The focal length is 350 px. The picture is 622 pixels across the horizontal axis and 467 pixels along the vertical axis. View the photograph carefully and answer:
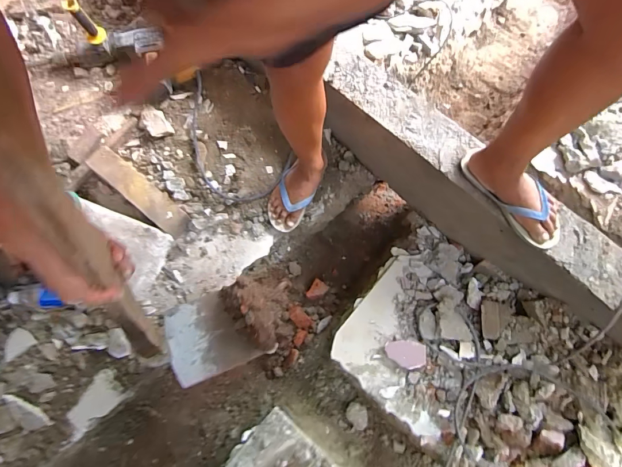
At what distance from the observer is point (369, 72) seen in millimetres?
895

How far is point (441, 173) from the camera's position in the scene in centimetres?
83.0

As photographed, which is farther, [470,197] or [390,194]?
[390,194]

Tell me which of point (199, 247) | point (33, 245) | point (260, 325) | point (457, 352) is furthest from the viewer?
point (199, 247)

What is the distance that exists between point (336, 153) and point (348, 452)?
0.86 meters

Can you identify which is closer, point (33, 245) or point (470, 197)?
point (33, 245)

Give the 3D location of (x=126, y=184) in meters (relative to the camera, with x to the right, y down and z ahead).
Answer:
(-0.506, -0.135, 0.962)

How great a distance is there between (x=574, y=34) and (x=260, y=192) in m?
0.75

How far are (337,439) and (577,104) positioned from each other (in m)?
0.94

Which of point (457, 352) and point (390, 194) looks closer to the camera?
point (457, 352)

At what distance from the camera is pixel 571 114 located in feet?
1.69

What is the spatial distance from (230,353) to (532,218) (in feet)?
2.35

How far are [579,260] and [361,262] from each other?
56.6cm

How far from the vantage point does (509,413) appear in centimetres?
82.8

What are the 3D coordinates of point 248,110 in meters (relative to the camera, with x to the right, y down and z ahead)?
(-0.194, -0.378, 1.078)

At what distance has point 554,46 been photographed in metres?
0.48

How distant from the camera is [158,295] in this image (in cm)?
94.7

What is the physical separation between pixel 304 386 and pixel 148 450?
1.534ft

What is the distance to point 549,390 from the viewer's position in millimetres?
791

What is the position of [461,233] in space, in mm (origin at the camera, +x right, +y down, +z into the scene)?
(402, 1, 937)

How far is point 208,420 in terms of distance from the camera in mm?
1003

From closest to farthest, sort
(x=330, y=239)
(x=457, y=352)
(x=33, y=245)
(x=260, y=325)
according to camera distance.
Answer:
1. (x=33, y=245)
2. (x=260, y=325)
3. (x=457, y=352)
4. (x=330, y=239)

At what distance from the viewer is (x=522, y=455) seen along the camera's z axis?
2.713 feet
